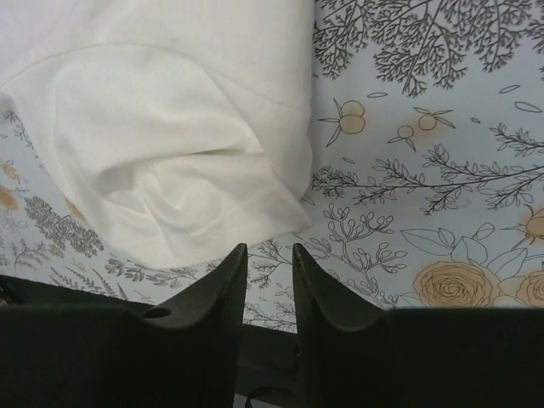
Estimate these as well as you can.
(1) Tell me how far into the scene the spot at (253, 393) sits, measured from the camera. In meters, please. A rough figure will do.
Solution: 0.33
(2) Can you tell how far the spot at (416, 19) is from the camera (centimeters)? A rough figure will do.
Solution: 12
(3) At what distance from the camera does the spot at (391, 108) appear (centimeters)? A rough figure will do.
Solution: 14
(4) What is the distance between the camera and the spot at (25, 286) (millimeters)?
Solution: 408
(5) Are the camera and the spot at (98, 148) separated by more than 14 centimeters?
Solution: yes
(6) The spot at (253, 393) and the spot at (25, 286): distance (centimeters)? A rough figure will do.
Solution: 31
